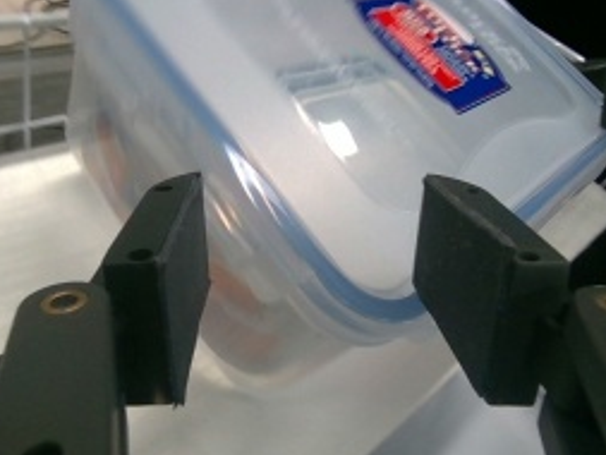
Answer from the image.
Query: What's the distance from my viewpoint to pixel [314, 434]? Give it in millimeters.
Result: 351 mm
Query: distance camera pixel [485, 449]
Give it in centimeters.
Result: 41.0 cm
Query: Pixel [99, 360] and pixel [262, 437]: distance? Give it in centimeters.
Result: 29.9 cm
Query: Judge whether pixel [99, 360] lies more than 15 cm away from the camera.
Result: no
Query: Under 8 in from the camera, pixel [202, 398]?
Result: no
